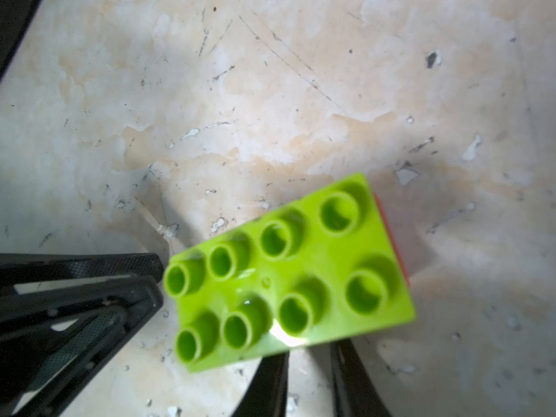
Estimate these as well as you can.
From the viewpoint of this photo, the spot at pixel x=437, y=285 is 8.1 centimetres away.
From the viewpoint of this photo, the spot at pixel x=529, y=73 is 7.3 centimetres away.
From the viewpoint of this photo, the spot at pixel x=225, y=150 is 13.1 centimetres away.
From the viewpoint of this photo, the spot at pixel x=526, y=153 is 7.2 centimetres away.
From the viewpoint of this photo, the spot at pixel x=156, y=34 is 16.7 centimetres away.
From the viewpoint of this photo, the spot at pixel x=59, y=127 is 21.0 centimetres away.
